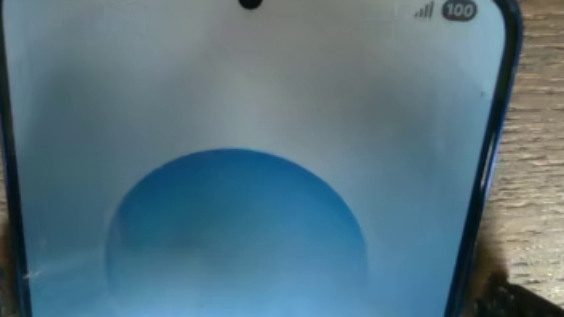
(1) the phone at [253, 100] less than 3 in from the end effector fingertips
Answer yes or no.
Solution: Yes.
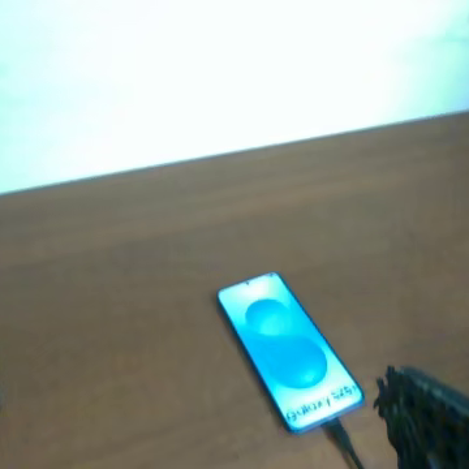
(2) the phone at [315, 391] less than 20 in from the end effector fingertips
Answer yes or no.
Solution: Yes.
